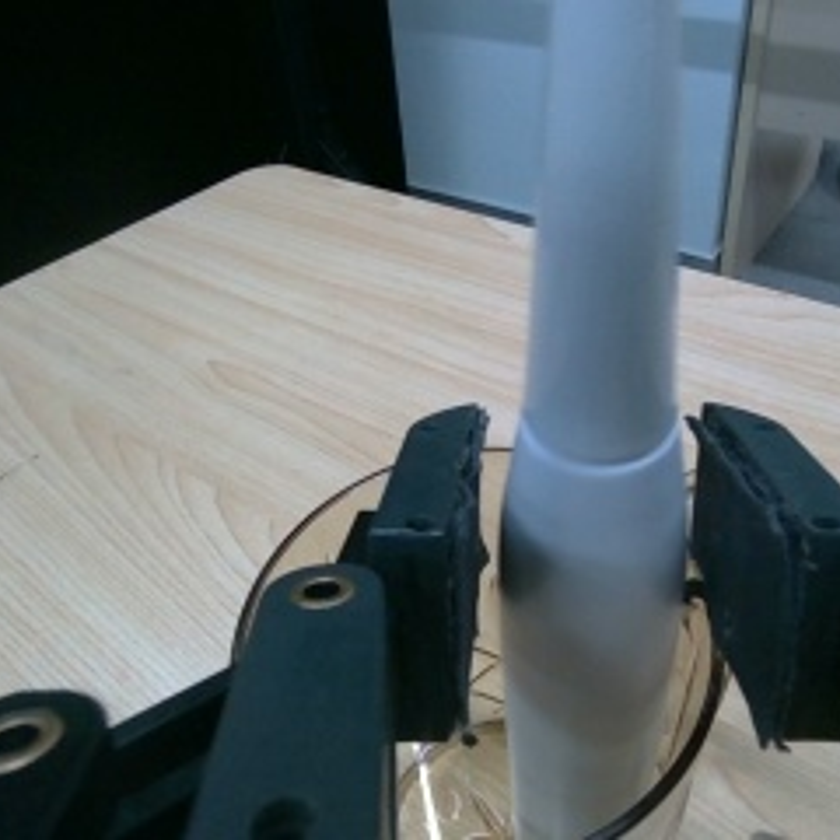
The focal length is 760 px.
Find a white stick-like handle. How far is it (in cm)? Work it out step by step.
Pixel: (593, 509)
Edges: (523, 418), (677, 418)
Size in the image = 677 − 523 = 154 px
True size ≈ 1.7 cm
Depth = focal length × true size ÷ size in the image = 760 × 1.7 ÷ 154 = 8.4 cm
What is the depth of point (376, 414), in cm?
31.5
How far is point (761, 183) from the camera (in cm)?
137.1
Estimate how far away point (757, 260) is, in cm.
147.2
